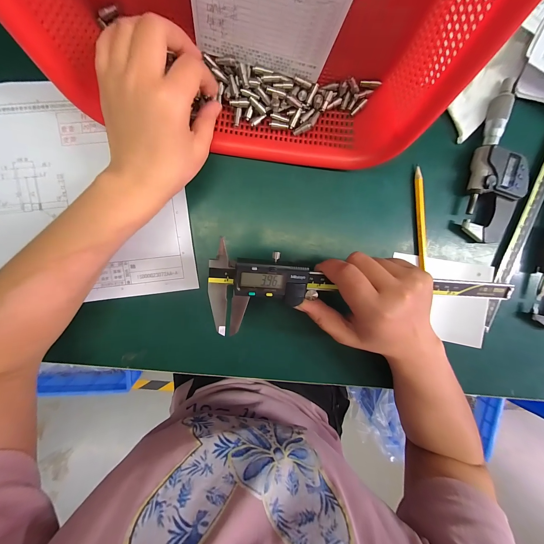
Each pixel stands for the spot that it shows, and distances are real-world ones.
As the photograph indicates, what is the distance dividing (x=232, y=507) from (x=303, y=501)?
5.4 cm

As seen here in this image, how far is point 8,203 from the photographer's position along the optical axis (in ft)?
0.791

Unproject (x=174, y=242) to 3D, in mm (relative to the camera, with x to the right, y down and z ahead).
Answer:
(-100, -30, 257)

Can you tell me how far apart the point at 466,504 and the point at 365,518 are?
0.097 m

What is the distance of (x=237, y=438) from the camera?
0.230m

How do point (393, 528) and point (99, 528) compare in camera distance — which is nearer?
point (99, 528)

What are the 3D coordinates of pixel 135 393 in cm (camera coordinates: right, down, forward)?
(-53.9, 47.7, 98.1)

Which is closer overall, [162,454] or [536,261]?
[162,454]

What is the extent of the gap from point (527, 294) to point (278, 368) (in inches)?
11.86

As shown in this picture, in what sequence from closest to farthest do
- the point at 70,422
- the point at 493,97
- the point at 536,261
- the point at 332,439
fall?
the point at 493,97 → the point at 536,261 → the point at 332,439 → the point at 70,422

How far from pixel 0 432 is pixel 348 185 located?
358mm

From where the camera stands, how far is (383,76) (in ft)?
0.747

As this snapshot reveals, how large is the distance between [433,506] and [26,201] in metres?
0.463

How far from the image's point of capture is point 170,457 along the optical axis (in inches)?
8.18

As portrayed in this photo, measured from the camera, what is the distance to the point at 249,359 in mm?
278

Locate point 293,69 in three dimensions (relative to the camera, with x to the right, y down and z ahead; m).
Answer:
(0.020, -0.184, 0.226)

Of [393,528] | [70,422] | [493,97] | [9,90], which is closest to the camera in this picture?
[393,528]

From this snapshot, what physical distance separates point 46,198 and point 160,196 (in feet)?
0.442

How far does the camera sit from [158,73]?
17.0 cm

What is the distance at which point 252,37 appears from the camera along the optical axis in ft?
0.660

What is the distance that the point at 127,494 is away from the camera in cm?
18.2

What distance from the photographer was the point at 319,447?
0.774 ft

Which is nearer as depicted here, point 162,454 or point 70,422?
point 162,454
